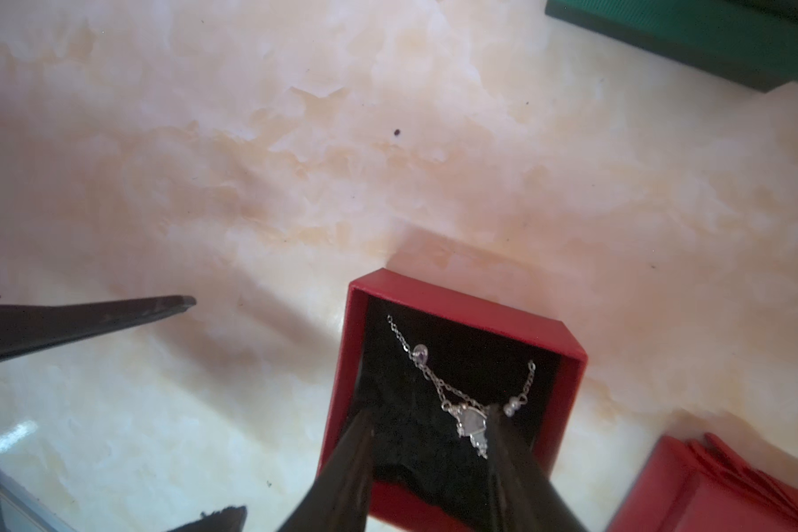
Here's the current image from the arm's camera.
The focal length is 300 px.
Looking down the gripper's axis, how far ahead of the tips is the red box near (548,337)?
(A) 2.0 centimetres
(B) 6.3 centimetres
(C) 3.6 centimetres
A
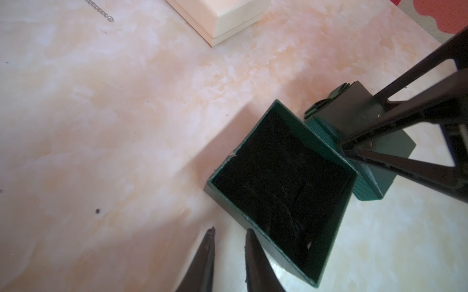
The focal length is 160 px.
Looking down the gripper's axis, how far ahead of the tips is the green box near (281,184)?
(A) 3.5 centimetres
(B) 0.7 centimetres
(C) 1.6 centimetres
A
